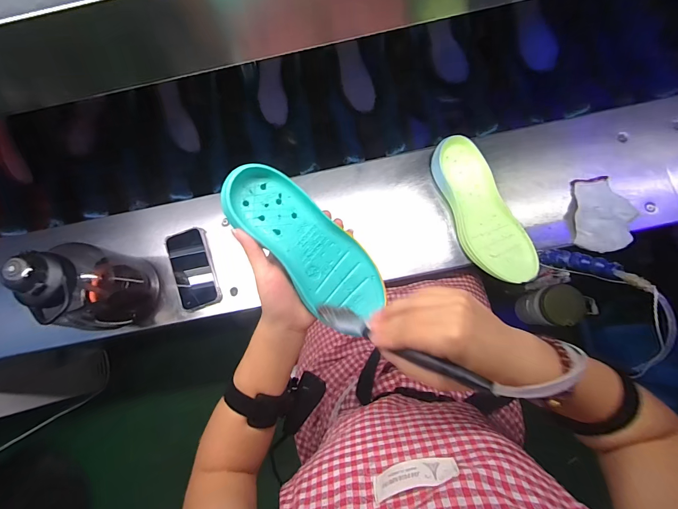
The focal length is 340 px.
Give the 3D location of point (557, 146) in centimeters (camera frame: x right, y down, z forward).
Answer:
(41.7, -20.6, 65.3)

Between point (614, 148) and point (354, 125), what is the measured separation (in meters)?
0.502

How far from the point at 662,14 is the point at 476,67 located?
493mm

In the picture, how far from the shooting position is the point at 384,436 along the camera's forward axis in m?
0.316

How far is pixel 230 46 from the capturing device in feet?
2.280

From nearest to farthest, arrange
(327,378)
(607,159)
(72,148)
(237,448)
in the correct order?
(237,448) < (327,378) < (607,159) < (72,148)

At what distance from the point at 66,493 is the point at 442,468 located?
2.014m

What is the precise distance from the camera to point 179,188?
74.5cm

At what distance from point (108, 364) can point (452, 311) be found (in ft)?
4.483

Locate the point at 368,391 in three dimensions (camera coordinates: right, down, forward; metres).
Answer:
(0.042, 0.194, 0.487)

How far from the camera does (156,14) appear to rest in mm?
610

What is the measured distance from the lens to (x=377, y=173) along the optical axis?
67.0 centimetres

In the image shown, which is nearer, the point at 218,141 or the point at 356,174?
the point at 356,174

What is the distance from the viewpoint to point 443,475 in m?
0.252

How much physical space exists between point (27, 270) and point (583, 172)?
90.5 cm

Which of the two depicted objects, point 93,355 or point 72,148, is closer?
point 72,148

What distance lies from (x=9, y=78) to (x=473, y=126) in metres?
0.801

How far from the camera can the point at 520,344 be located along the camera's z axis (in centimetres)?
27.2

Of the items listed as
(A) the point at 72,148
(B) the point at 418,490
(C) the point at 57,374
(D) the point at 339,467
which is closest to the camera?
(B) the point at 418,490

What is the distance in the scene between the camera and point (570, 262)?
53.9cm

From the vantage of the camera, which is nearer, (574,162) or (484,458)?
(484,458)

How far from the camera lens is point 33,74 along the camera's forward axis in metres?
0.514

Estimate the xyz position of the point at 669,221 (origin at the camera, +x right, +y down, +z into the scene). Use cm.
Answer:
(58.2, -5.8, 60.4)
